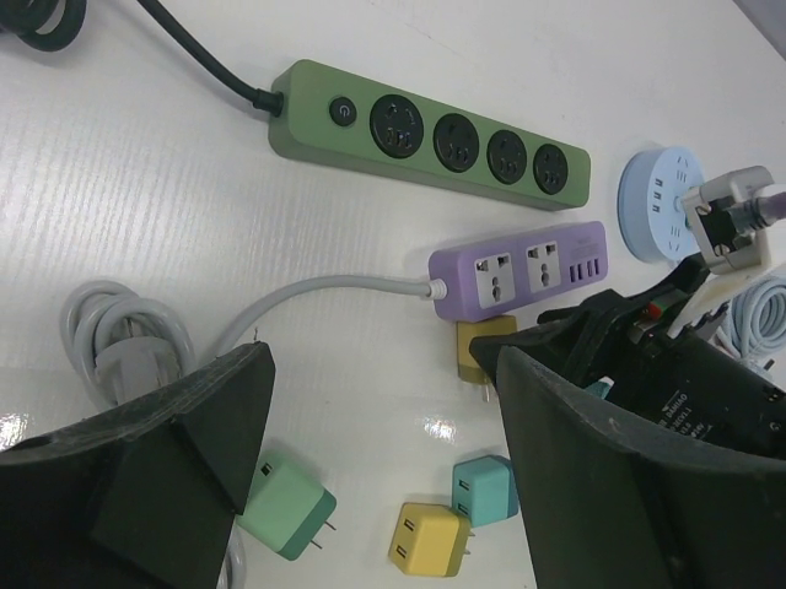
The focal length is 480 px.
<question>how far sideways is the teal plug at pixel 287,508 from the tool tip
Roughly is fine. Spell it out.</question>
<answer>Left by six centimetres</answer>
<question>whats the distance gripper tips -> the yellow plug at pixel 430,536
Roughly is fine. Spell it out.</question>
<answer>Twenty-two centimetres</answer>
